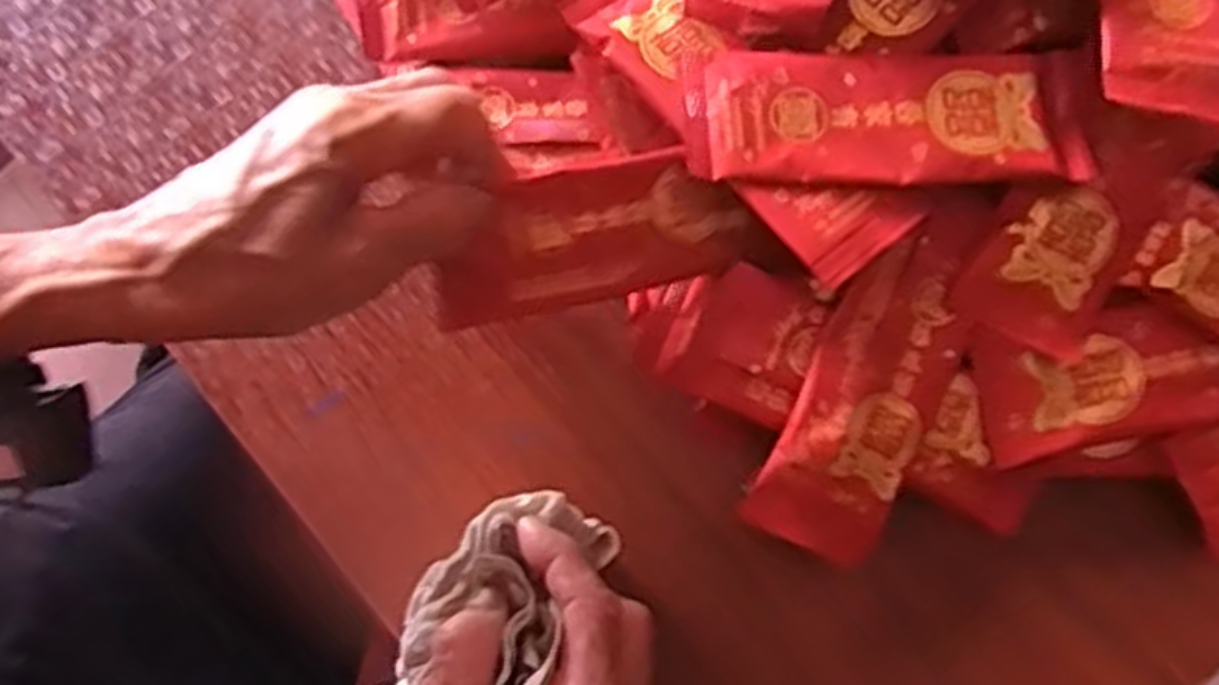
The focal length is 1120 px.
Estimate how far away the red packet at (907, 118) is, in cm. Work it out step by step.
Edge pixels: (685, 121), (1056, 126)
Physical size ≈ 12.4 cm
Size in the image = √((1056 − 685)² + (126 − 121)²) = 371 px
Depth = focal length × physical size ÷ size in the image = 1120 × 12.4 ÷ 371 = 37.4 cm
